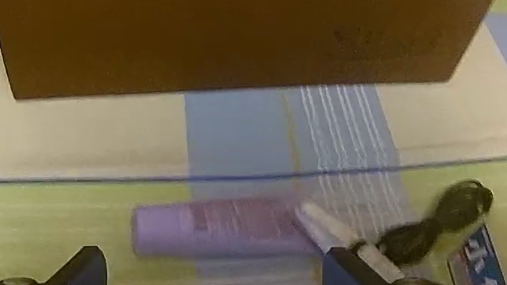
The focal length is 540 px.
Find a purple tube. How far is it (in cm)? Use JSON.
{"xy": [223, 226], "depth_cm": 29.9}
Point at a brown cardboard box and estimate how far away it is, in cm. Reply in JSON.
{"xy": [82, 23], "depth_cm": 31.5}
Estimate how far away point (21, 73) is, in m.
0.340
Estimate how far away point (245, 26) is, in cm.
33.8
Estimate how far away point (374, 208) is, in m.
0.339
